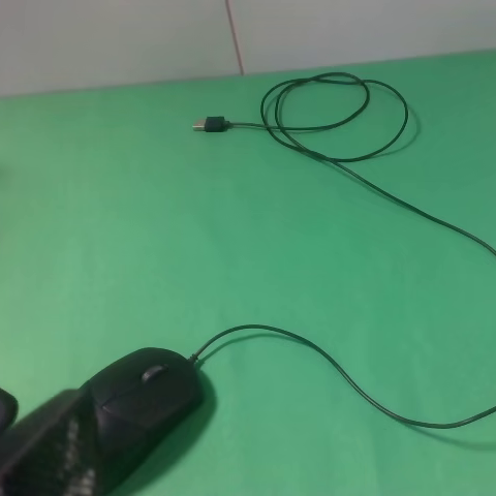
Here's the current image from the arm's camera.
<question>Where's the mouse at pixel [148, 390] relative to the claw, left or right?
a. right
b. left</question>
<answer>b. left</answer>
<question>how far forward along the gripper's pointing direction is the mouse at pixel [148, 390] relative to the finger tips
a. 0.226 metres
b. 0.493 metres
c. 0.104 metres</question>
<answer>a. 0.226 metres</answer>
